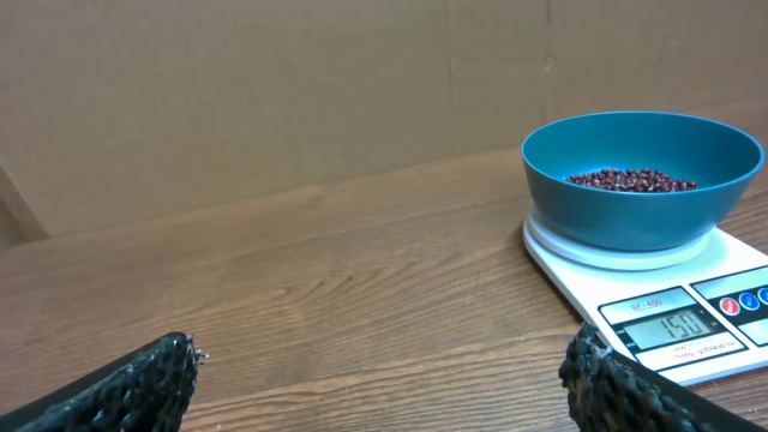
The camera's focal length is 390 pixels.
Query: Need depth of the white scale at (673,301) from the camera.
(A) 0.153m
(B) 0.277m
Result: (B)
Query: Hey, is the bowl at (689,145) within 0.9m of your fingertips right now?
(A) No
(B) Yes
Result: (B)
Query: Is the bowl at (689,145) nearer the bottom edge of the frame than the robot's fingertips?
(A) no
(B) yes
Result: (A)
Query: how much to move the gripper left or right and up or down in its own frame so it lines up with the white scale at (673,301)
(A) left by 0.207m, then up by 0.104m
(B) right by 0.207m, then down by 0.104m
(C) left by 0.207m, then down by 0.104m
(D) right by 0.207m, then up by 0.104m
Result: (B)
